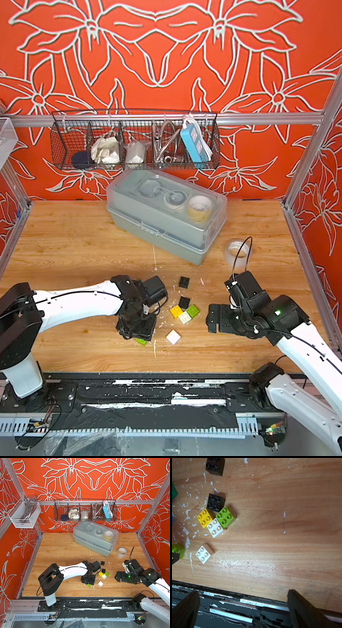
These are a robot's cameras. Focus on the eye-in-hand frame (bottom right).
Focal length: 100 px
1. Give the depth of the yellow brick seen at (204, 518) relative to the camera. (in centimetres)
21.0 cm
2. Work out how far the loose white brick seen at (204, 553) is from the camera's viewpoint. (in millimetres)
225 mm
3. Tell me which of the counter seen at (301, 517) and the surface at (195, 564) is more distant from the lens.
the surface at (195, 564)
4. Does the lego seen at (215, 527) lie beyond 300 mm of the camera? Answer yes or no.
no
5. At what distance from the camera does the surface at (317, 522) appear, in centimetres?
19.8 cm
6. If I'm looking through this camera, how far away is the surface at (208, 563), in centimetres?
24.3 cm
